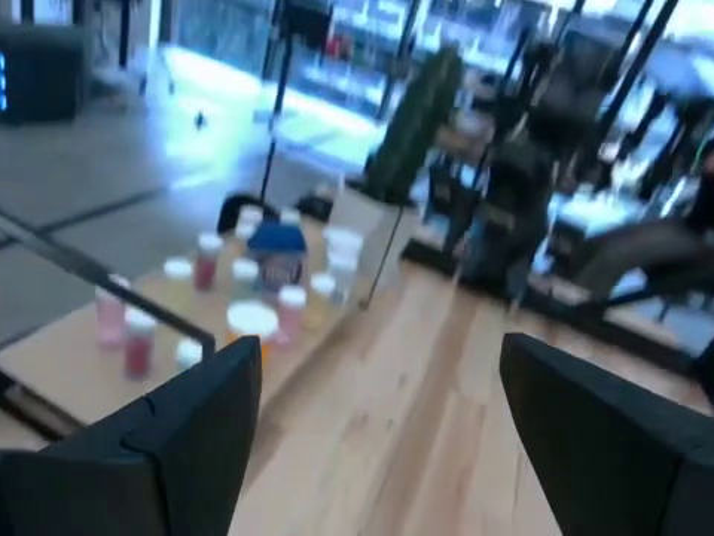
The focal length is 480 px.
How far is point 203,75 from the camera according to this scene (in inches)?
197.69

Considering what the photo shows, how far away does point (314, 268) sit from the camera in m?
0.66

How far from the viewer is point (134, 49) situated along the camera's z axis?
4482mm

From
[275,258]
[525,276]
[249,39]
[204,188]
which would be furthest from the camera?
[249,39]

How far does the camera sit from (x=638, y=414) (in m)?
0.07

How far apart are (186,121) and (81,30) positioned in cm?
100.8

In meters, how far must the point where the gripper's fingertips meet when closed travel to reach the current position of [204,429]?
0.05

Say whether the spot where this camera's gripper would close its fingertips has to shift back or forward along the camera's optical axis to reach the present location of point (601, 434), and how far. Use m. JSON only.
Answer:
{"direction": "back", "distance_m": 0.037}

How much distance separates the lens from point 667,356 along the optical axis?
0.80 meters

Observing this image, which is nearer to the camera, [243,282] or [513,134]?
[243,282]

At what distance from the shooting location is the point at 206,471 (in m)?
0.07

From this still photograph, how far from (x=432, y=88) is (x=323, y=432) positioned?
43.4 cm

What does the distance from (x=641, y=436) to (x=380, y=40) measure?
453.3cm

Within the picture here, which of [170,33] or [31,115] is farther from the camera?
[170,33]

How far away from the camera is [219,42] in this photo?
4.78 m

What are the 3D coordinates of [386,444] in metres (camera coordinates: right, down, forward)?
(0.029, 0.177, 0.483)

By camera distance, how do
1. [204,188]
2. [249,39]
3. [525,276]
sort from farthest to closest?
[249,39], [204,188], [525,276]

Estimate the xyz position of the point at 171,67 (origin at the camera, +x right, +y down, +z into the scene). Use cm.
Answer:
(-192.9, -207.8, 492.7)

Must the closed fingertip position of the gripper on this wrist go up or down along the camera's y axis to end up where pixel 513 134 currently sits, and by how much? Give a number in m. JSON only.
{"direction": "up", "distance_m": 0.165}

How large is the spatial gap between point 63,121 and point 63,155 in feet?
2.06

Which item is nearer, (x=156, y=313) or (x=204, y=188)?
(x=156, y=313)

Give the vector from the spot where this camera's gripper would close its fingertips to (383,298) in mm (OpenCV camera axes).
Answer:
(33, 26, 625)

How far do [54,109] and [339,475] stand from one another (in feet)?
11.99

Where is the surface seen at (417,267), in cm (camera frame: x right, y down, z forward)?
(10.5, -0.1, 86.2)

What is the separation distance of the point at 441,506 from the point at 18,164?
298.0 cm

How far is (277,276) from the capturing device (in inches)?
20.92

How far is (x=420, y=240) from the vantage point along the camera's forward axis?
925 millimetres
